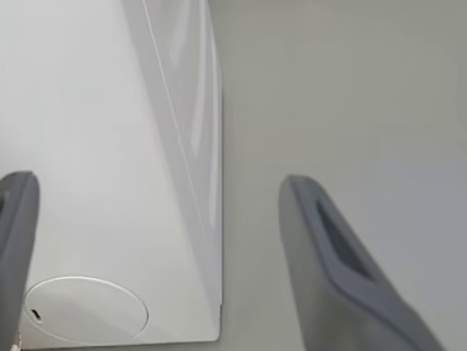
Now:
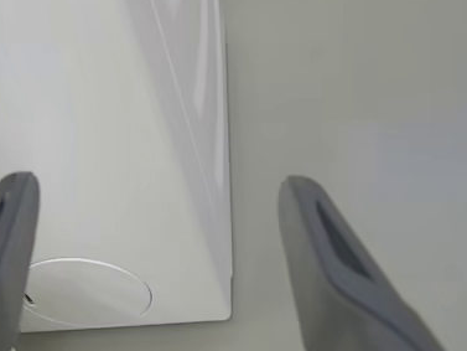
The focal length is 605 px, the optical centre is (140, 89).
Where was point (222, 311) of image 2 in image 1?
[212, 333]
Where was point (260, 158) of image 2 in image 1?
[251, 199]
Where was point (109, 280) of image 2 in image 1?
[110, 301]
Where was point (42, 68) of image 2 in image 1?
[65, 108]
